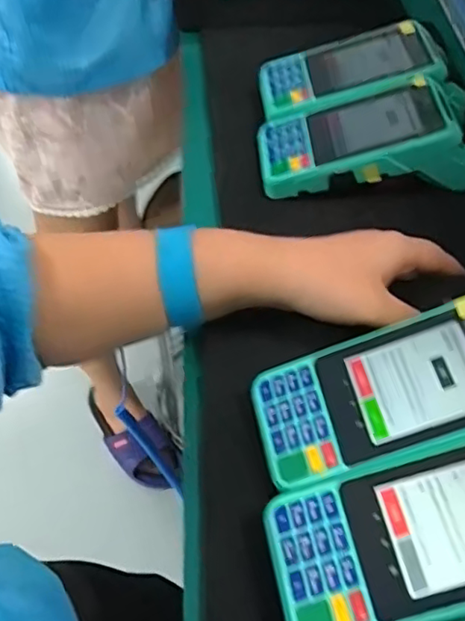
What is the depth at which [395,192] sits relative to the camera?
1.537 feet

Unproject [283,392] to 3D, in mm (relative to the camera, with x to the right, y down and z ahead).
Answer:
(29, 48, 340)

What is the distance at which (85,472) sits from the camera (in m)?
1.143

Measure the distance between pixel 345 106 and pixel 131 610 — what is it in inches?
17.25

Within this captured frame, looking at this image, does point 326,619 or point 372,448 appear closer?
point 326,619

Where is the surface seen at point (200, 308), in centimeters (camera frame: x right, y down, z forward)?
(-2.0, -0.1, 36.9)

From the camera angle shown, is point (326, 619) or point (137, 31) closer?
point (326, 619)

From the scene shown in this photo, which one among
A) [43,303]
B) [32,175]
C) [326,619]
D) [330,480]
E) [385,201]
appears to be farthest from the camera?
[32,175]

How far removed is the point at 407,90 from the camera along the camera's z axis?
1.539 ft

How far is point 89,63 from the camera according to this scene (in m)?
0.635

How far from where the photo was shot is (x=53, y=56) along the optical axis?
0.622 metres

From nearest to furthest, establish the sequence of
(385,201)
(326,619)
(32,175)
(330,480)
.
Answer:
(326,619) → (330,480) → (385,201) → (32,175)

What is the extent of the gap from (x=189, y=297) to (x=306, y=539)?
0.158 metres

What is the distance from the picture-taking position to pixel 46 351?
36.5cm

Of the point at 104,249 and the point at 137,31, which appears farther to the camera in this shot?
the point at 137,31

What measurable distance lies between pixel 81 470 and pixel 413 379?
953 mm

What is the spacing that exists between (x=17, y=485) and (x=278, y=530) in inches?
37.96

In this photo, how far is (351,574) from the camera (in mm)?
272

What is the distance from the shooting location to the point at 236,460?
0.343m

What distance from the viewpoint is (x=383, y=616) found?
0.259 metres

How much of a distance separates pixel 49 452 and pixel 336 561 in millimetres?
970

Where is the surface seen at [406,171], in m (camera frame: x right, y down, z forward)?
(0.133, -0.106, 0.453)

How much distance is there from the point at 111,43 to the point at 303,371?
45.6cm
